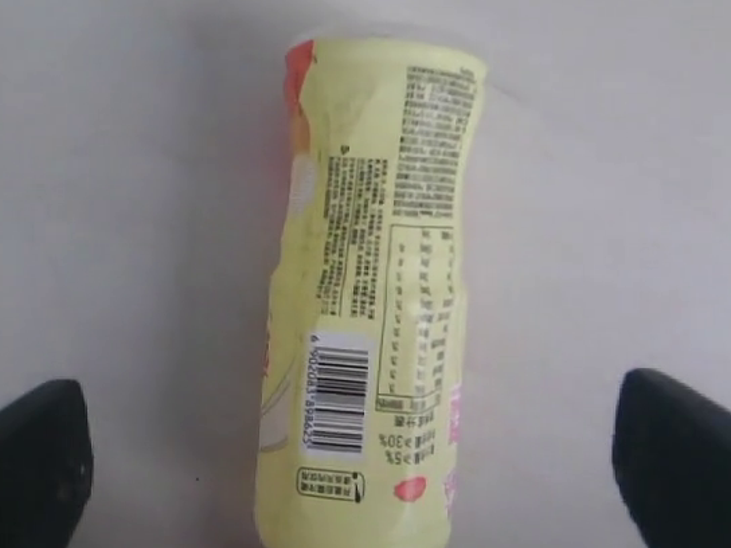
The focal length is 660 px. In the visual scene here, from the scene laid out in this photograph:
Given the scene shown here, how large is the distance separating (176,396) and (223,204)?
0.250 ft

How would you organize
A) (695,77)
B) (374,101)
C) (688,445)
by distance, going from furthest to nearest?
(695,77) > (374,101) > (688,445)

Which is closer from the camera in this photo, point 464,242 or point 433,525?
point 433,525

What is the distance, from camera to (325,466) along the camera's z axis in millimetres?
190

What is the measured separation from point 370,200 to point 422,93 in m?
0.034

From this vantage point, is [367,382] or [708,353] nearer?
[367,382]

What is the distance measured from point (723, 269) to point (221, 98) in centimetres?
19.6

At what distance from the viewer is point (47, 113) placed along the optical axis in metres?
0.245

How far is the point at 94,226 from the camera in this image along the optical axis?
249mm

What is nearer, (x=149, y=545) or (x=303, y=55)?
(x=303, y=55)

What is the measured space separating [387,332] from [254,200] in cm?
8.8

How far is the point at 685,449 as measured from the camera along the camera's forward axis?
0.101 meters

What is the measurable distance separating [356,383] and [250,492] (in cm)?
9.7

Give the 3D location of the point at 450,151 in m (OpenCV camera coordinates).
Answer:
(0.025, -0.037, 0.196)

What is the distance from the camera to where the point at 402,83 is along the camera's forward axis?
0.182 metres

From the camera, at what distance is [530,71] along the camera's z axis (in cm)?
24.3

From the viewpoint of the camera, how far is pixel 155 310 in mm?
253

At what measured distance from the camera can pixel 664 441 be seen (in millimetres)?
107

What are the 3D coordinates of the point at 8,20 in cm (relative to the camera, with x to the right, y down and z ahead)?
(-13.4, -9.5, 24.2)

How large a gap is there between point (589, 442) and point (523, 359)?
0.040 metres

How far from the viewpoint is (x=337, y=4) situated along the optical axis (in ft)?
0.792

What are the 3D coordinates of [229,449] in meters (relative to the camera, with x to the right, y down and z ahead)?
(-0.052, 0.067, 0.258)

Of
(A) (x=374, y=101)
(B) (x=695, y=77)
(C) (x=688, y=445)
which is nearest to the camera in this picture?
(C) (x=688, y=445)
